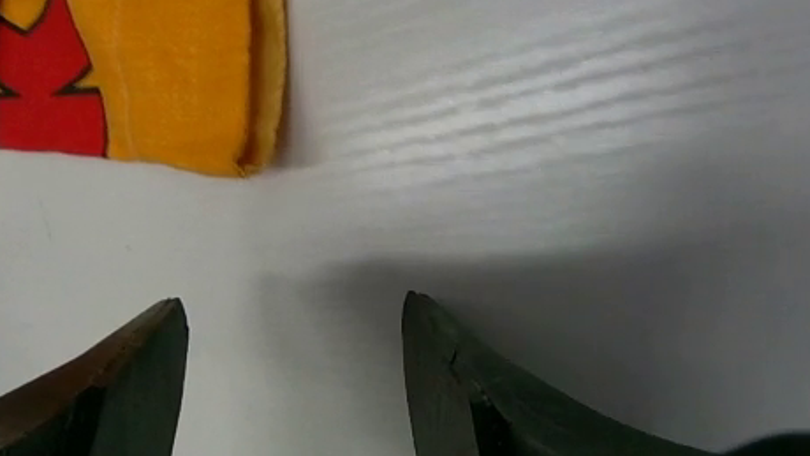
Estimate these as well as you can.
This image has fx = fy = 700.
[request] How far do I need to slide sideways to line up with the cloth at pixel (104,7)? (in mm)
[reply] 52 mm to the left
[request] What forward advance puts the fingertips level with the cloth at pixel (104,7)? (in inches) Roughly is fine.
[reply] approx. 3 in
